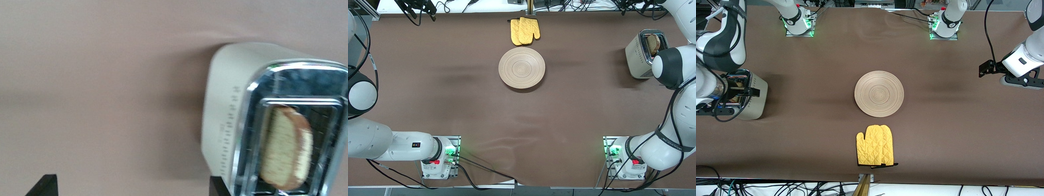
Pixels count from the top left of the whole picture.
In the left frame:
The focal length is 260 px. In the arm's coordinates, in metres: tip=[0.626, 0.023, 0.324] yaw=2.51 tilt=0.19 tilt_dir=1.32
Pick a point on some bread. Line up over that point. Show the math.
Bread: at (284, 149)
Going straight down, the gripper lands at: (133, 70)
Offset right in the image ≈ 0.186 m
Offset up in the image ≈ -0.061 m
Image right, in the arm's axes = (cos(yaw), sin(yaw)) = (cos(2.51), sin(2.51)) = (-0.807, 0.590)
Image up, in the arm's axes = (-sin(yaw), cos(yaw)) = (-0.590, -0.807)
Move = offset right · image right + offset up · image up = 0.186 · (-0.807, 0.590) + (-0.061) · (-0.590, -0.807) = (-0.114, 0.159) m
Target = tip + move = (0.626, 0.023) + (-0.114, 0.159) = (0.512, 0.182) m
Length of the move = √((-0.114)² + 0.159²) = 0.196 m
Lined up before moving (within 0.02 m)? 0.196 ≥ 0.02, so no
